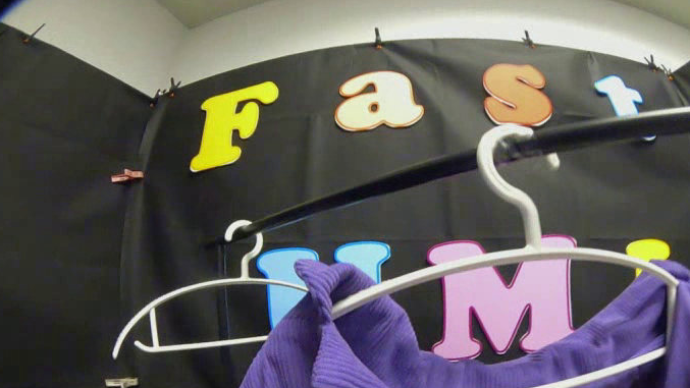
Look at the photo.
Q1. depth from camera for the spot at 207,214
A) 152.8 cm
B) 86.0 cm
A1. B

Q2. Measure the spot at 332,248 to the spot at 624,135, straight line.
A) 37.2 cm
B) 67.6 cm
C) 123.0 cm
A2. B

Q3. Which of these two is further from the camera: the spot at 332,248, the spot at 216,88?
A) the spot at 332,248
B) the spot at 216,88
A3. B

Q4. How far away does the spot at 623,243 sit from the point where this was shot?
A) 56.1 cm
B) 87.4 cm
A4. A

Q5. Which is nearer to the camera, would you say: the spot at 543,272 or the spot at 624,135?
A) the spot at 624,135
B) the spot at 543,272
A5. A

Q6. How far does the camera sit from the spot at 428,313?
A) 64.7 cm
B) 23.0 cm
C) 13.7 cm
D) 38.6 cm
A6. A

